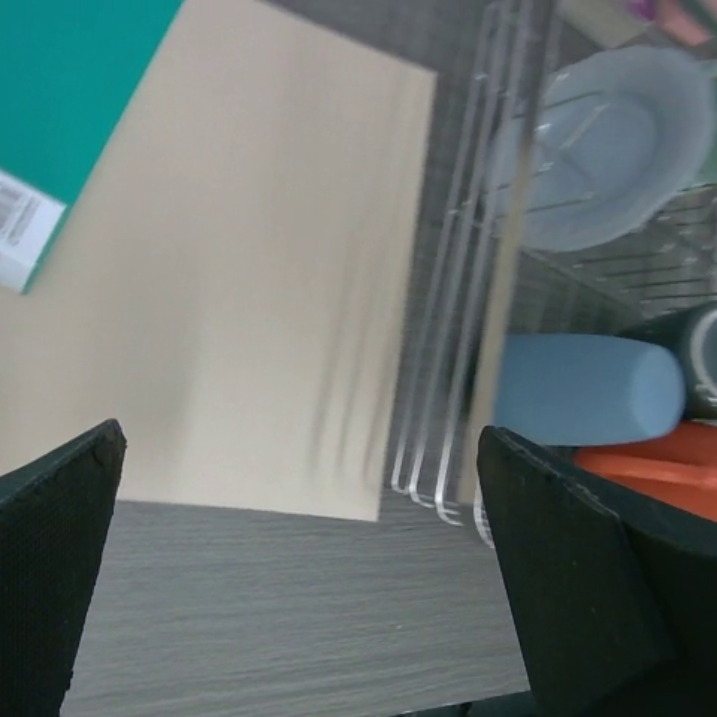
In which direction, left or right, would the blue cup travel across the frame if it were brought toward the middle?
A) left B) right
A
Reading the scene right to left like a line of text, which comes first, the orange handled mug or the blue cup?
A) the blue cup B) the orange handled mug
B
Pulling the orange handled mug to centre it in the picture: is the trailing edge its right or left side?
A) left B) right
B
